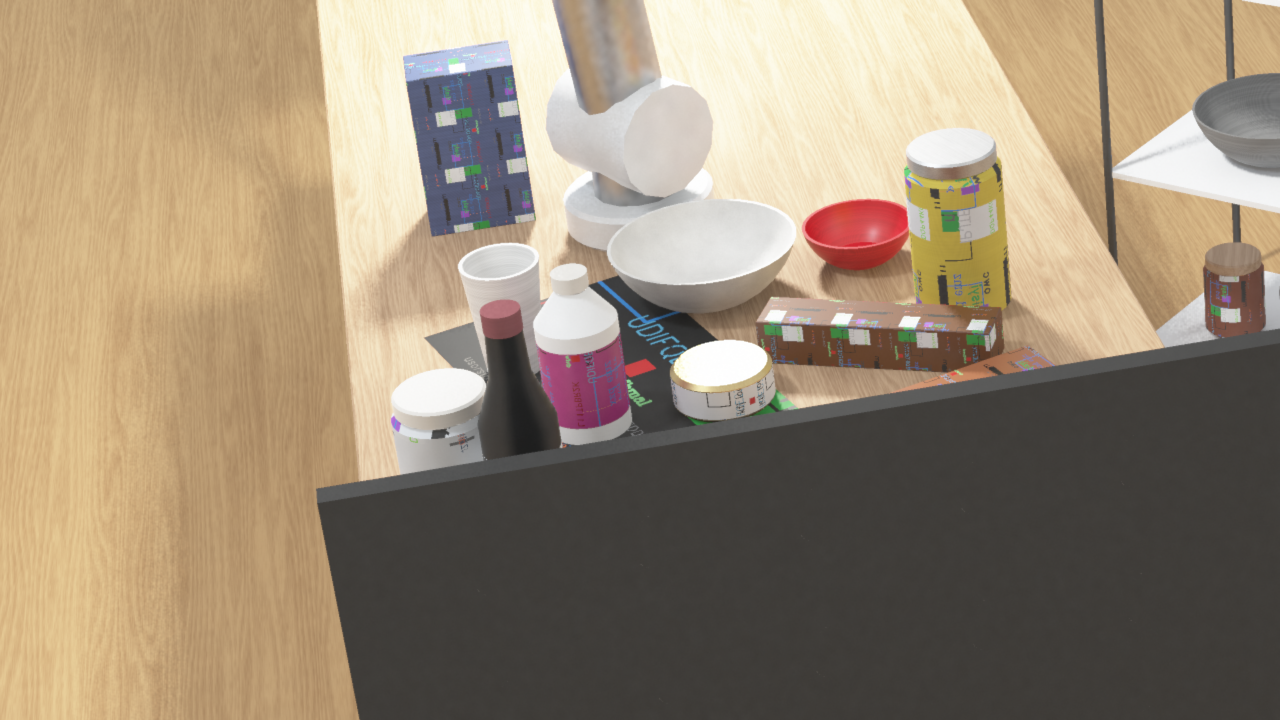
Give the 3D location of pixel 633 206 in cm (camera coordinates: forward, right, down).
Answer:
(294.9, -0.6, -14.0)

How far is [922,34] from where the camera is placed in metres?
3.31

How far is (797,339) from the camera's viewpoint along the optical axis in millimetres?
2704

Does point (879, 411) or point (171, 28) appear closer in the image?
point (879, 411)

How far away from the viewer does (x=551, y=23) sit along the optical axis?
11.354ft

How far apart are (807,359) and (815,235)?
20.6 cm

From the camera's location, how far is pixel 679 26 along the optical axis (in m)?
3.41

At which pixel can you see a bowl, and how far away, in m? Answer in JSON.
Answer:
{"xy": [703, 253], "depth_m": 2.896}

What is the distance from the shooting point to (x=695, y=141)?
2935mm

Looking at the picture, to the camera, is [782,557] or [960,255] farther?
[960,255]

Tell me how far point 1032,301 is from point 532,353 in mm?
431

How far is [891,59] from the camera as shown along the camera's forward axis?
3.26 meters

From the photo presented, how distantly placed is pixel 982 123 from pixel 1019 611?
3.058ft

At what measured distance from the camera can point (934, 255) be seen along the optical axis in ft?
8.91

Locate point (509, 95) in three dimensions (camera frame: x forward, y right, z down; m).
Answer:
(2.969, -0.120, -0.243)

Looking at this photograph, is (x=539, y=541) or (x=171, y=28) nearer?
(x=539, y=541)

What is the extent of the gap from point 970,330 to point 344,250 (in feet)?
2.19

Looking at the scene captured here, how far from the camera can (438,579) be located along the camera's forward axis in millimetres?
2194
